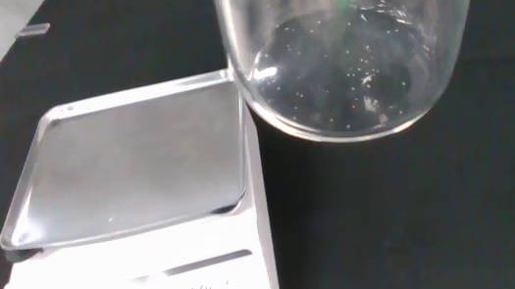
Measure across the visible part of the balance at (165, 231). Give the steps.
Real span: about 18.5 cm
Opposite edges: (12, 254), (268, 217)
Span in pixels = sqrt((268 - 12)^2 + (254 - 217)^2) = 259 px
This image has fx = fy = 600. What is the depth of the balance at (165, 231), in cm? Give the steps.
Depth = focal length * real span / span in pixels = 600 * 18.5 / 259 = 42.9 cm
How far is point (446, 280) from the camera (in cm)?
43.1
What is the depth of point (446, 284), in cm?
42.8
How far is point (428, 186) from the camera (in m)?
0.492
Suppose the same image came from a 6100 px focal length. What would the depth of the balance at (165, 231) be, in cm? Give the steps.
Depth = focal length * real span / span in pixels = 6100 * 18.5 / 259 = 435.7 cm
